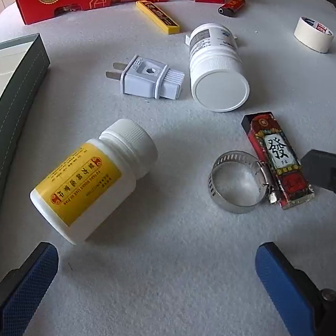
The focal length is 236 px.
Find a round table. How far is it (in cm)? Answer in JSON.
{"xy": [162, 300], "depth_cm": 10.6}
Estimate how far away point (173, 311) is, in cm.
10.3
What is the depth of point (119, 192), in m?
0.107
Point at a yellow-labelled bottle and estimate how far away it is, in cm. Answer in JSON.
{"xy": [93, 180], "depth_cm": 9.8}
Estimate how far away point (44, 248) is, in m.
0.097
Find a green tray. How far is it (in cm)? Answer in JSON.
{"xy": [9, 131], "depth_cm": 13.4}
